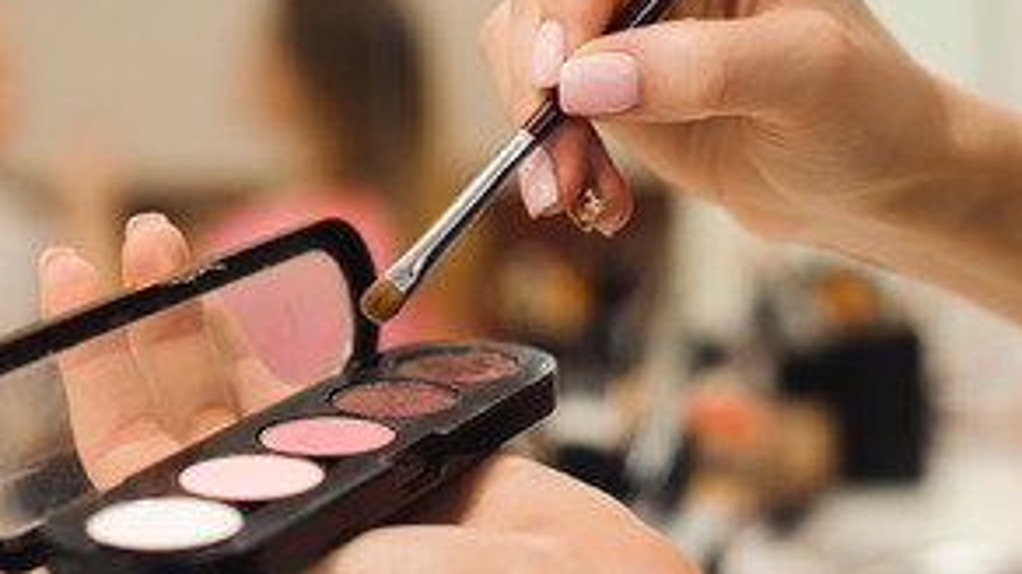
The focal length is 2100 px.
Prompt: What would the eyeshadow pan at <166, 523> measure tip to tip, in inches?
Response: roughly 1.2 in

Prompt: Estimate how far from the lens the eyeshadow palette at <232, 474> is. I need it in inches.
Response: roughly 17.6 in

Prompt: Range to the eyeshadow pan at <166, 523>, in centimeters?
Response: roughly 41.8 cm

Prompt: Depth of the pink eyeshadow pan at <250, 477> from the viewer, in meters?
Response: roughly 0.443 m

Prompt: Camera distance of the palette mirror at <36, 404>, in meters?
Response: roughly 0.442 m

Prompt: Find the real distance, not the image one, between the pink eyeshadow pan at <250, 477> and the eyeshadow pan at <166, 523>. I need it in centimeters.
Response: roughly 3.1 cm

